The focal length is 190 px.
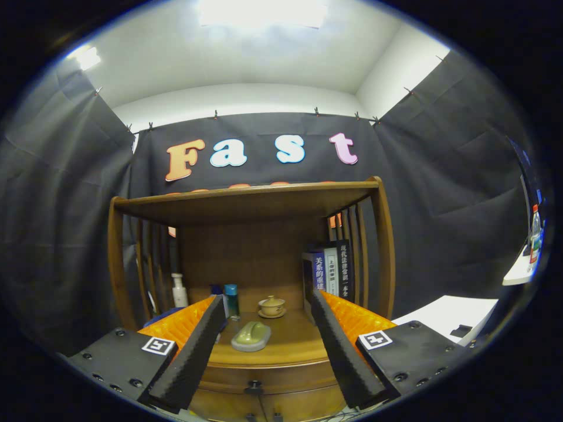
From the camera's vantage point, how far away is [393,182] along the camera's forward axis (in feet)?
4.522

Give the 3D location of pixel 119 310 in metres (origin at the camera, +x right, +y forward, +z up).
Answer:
(-0.352, 0.248, -0.249)

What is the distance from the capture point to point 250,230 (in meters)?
0.695

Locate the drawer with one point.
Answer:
(263, 376)

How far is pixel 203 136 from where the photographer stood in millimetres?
1244

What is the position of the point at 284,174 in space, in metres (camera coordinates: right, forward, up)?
(0.019, 1.224, 0.267)

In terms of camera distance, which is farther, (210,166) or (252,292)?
(210,166)

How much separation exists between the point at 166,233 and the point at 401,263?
57.08 inches

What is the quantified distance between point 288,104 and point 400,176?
1433 millimetres

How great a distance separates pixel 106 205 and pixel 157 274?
2.931ft

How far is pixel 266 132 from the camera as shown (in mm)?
1335

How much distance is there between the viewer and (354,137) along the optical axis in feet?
4.844

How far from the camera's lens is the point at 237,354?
0.307 meters

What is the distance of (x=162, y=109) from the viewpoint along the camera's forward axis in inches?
61.91

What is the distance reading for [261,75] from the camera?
1.819m

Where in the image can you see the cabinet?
[248, 202]

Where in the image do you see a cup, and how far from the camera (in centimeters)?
(272,305), 54.2 centimeters

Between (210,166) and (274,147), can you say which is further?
(274,147)

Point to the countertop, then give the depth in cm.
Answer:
[289, 343], 36.5 cm

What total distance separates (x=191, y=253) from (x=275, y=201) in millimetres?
449

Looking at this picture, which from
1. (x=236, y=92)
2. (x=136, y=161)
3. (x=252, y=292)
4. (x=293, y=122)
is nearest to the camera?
(x=252, y=292)
